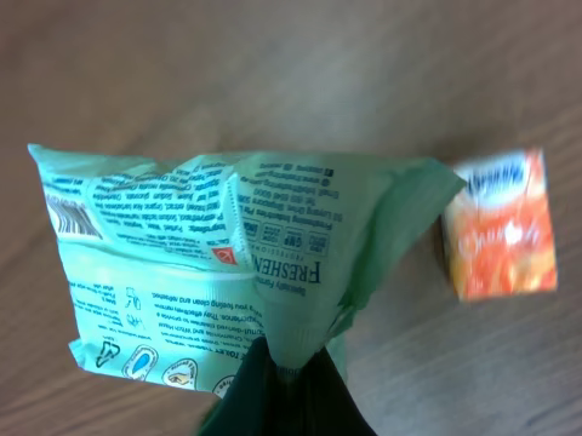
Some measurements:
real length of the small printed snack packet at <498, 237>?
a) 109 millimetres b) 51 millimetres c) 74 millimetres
c) 74 millimetres
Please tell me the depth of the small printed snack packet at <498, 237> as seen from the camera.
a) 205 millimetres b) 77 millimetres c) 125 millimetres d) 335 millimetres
a) 205 millimetres
